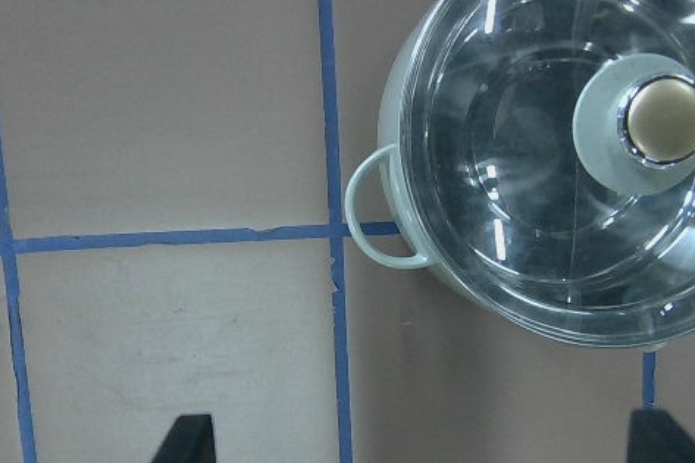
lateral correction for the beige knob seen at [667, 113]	right
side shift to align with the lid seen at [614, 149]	right 101 millimetres
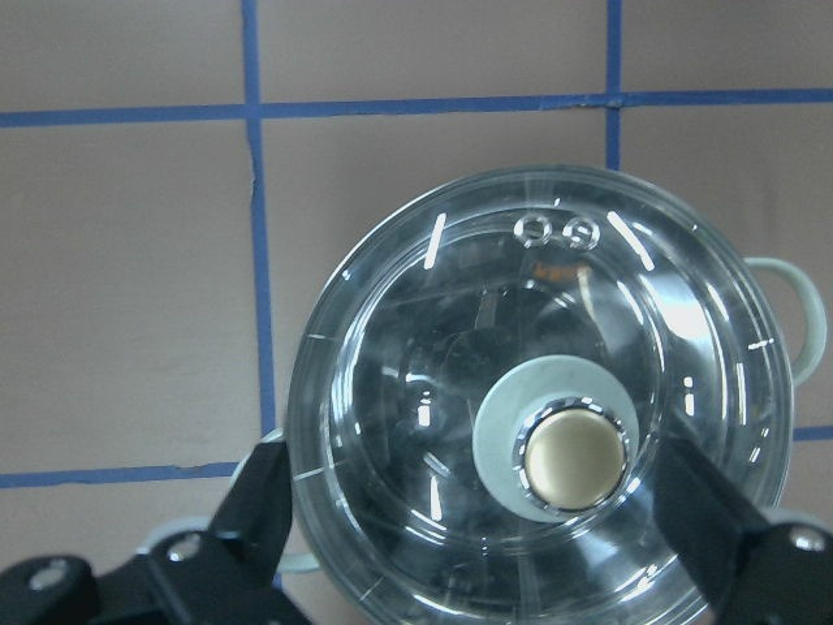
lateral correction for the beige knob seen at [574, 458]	right
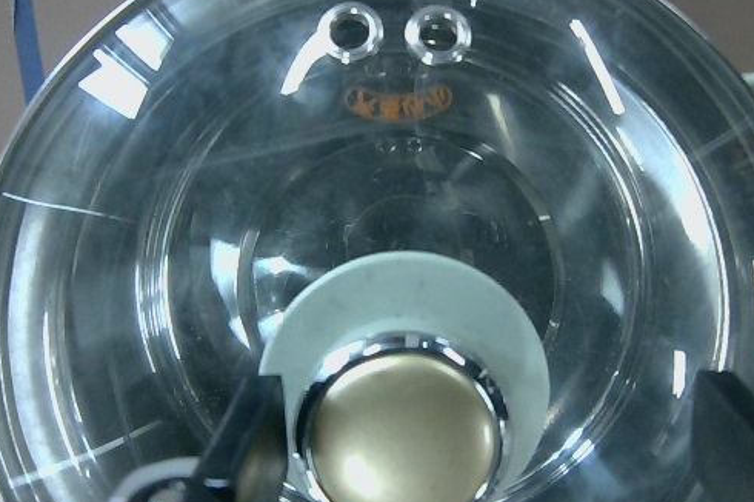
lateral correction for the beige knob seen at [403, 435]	left
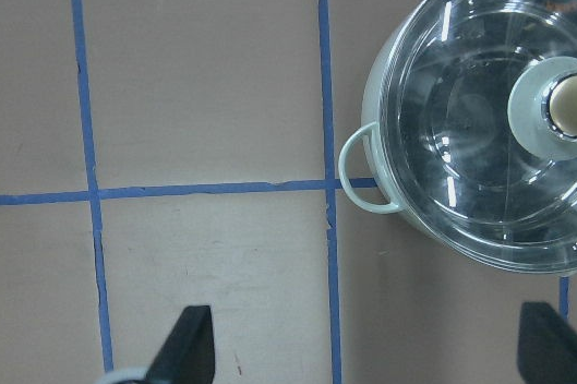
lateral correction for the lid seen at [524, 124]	right
